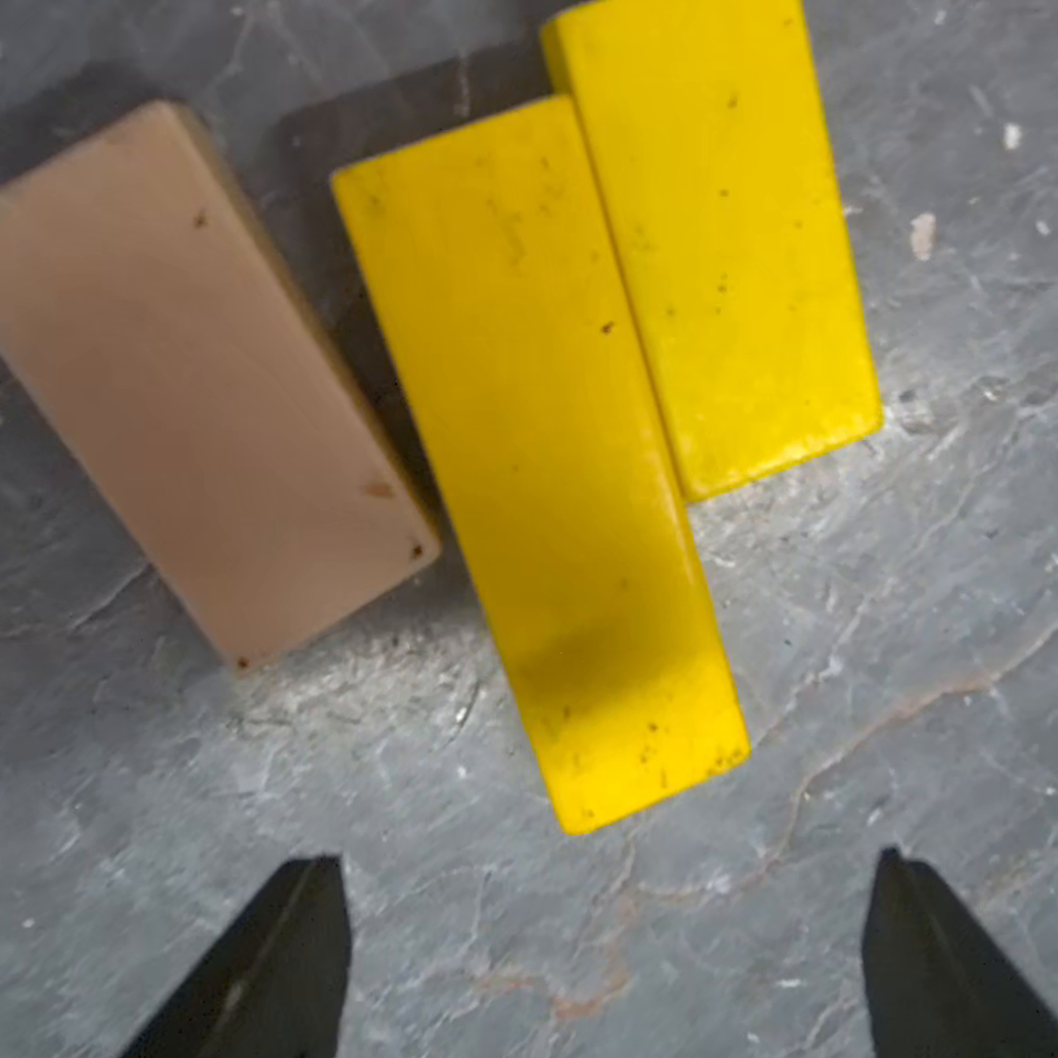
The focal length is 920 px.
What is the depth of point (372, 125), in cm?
11.4
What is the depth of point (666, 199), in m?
0.11
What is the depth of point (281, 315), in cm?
10.3
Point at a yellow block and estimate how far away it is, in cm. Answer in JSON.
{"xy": [478, 228], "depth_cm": 10.6}
